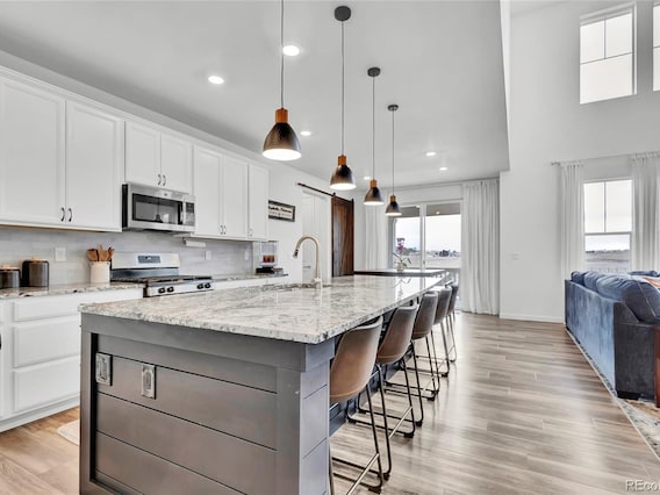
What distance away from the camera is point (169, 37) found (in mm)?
2355

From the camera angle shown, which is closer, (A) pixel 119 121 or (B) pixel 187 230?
(A) pixel 119 121

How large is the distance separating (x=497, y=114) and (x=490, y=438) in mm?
3090

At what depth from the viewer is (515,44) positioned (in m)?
6.04

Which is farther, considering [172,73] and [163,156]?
[163,156]

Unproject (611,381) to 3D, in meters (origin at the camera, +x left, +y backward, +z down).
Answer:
(-2.34, -2.91, 1.12)

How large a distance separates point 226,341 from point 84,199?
2.39 meters

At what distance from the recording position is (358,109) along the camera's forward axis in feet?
11.4

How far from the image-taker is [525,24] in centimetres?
599

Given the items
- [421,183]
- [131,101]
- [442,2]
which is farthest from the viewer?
[421,183]

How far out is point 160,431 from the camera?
4.39 ft

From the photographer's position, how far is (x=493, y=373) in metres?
3.33

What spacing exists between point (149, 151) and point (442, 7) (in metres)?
2.71

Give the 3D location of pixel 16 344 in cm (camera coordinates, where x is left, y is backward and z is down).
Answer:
(198, -220, 61)

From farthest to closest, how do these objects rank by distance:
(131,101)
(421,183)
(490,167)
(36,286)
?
(421,183) → (490,167) → (131,101) → (36,286)

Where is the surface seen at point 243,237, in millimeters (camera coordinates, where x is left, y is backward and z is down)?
(1100, -4422, -126)

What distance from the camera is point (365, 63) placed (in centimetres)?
265

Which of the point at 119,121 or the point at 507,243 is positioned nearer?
the point at 119,121

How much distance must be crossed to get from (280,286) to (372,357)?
1209 mm

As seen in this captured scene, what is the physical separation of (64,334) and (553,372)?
418 centimetres

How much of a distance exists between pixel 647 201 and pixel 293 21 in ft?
19.6

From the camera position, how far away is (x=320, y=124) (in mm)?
3870

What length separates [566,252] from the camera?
224 inches
